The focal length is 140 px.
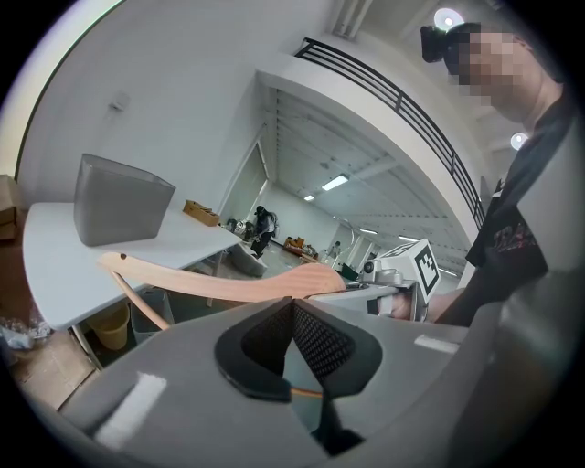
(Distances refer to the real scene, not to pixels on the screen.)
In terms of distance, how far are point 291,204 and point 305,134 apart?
278.9 centimetres

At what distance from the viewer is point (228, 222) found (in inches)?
141.57

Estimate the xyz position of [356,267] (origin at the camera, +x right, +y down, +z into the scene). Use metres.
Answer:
(2.386, 1.360, 4.858)

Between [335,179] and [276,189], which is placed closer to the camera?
[335,179]

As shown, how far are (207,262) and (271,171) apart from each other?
3.979 metres

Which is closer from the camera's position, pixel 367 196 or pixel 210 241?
pixel 210 241

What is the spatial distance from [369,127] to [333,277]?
1761 millimetres

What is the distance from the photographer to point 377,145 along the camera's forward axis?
5.498ft

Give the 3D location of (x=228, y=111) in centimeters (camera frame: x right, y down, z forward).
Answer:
(-66.8, -124.5, 107.3)

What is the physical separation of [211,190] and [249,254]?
1529mm

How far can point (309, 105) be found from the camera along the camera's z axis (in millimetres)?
1579

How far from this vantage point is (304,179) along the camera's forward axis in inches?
168.59

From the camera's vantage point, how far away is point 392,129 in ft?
3.726

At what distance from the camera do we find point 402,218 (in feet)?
10.748

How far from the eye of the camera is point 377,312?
115 millimetres

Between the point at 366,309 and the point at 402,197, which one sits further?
the point at 402,197

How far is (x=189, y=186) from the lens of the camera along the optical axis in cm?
118.7
